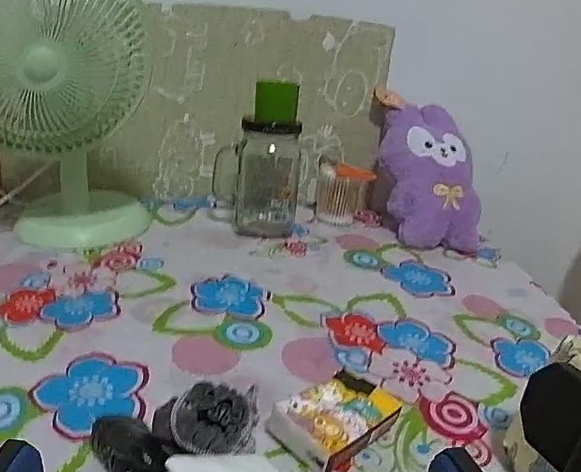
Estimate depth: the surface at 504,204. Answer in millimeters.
830 millimeters, roughly.

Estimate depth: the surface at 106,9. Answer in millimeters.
433 millimeters, roughly.

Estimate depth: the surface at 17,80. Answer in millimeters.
421 millimeters, roughly.

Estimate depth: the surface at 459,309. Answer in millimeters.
506 millimeters, roughly.

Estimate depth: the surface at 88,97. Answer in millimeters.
461 millimeters, roughly.

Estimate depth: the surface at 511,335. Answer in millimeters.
469 millimeters, roughly.

